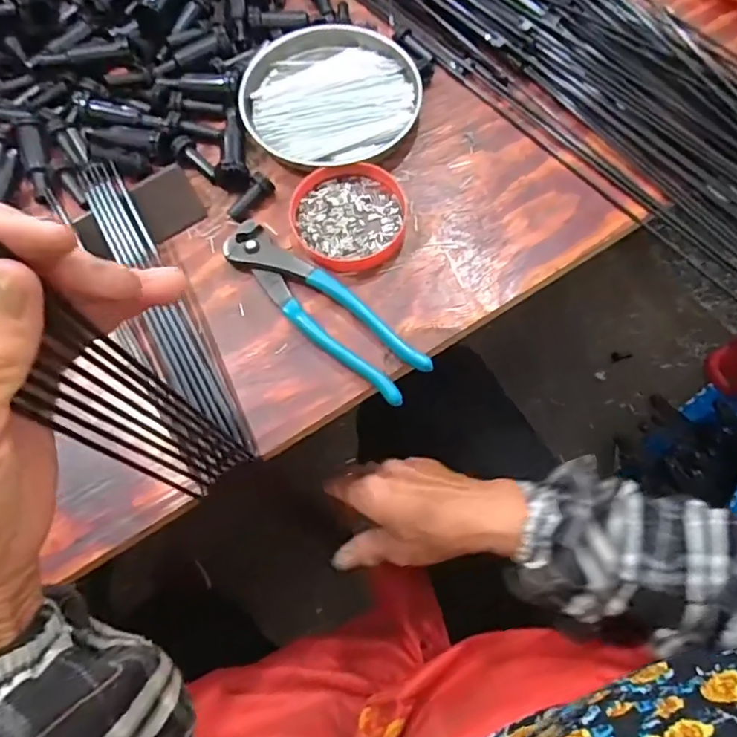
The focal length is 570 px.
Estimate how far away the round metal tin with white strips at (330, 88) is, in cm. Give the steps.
Opposite edges: (239, 96), (422, 96)
Real size across the line of sight ≈ 14.0 cm
Size in the image = 422 - 239 = 183 px
Distance from the camera = focal length * real size / size in the image = 570 * 14.0 / 183 = 43.6 cm
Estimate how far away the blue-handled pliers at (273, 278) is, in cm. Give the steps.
Opposite edges: (223, 245), (402, 397)
Real size across the line of sight ≈ 15.6 cm
Size in the image = sqrt((402 - 223)^2 + (397 - 245)^2) = 235 px
Distance from the camera = focal length * real size / size in the image = 570 * 15.6 / 235 = 37.8 cm
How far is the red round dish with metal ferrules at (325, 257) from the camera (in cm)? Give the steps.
Opposite edges: (288, 217), (407, 217)
Real size across the line of sight ≈ 8.4 cm
Size in the image = 407 - 288 = 119 px
Distance from the camera = focal length * real size / size in the image = 570 * 8.4 / 119 = 40.2 cm
